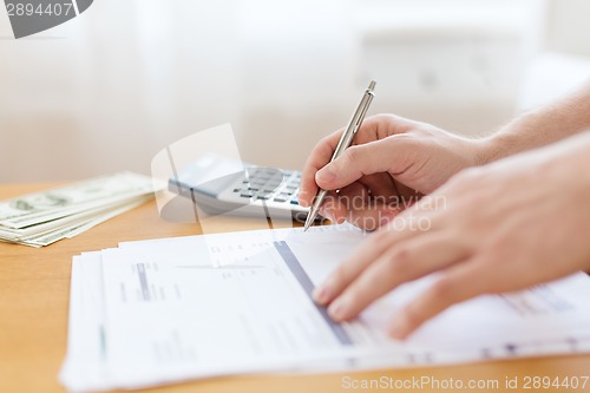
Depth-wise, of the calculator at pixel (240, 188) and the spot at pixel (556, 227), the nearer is the spot at pixel (556, 227).
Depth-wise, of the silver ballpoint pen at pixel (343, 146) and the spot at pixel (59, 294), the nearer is the spot at pixel (59, 294).
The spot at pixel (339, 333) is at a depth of 65.1 cm.
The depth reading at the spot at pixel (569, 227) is 61.8 cm.
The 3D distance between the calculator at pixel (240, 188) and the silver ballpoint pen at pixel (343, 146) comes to 10.7 cm.
